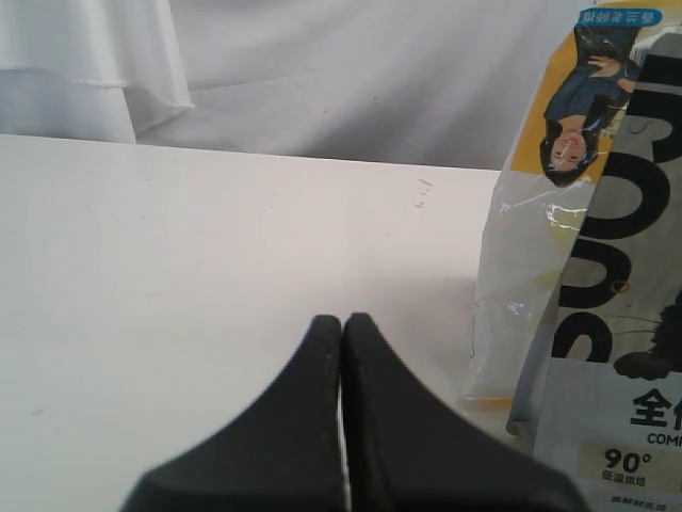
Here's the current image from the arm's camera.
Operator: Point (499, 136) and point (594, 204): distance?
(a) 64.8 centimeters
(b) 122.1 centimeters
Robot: a
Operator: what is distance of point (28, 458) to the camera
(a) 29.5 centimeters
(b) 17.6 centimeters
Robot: a
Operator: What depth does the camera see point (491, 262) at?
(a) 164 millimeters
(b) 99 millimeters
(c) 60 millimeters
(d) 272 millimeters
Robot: d
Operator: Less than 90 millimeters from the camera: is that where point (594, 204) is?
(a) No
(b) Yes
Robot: a
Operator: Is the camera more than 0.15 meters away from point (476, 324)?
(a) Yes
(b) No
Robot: a
